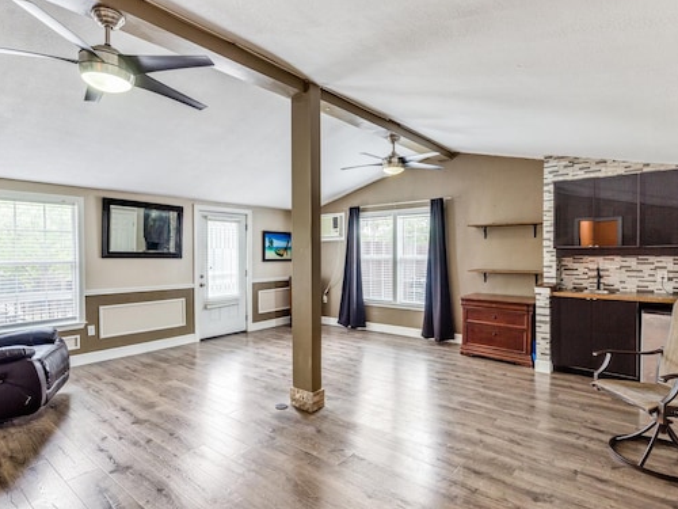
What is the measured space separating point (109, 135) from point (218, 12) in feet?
7.39

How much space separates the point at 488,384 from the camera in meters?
3.96

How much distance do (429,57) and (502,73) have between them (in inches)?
17.8

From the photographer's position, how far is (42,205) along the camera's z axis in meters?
4.56

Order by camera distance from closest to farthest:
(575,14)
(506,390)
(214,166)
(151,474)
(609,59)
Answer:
(575,14) < (609,59) < (151,474) < (506,390) < (214,166)

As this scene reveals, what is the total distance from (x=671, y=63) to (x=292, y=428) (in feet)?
10.3

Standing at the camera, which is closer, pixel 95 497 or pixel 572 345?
pixel 95 497

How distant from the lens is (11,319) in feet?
14.3

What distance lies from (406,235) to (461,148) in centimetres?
168

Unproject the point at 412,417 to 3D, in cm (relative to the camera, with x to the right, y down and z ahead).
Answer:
(60, 133, 319)

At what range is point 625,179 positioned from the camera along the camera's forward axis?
14.0 ft

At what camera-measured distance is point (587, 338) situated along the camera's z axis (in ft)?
13.7

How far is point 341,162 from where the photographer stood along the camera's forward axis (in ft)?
18.0

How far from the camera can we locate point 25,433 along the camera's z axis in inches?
117

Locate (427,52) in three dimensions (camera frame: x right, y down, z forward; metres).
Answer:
(0.49, -1.13, 2.18)

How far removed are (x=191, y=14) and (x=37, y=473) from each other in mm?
2891

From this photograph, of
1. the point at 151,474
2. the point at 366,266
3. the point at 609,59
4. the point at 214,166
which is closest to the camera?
the point at 609,59

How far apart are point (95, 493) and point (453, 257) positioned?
4.92 m

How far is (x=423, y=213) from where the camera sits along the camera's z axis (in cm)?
612

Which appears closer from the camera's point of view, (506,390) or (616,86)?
(616,86)

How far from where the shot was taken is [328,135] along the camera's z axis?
4.60m

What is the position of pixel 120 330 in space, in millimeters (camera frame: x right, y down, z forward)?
(-2862, 991, 5119)
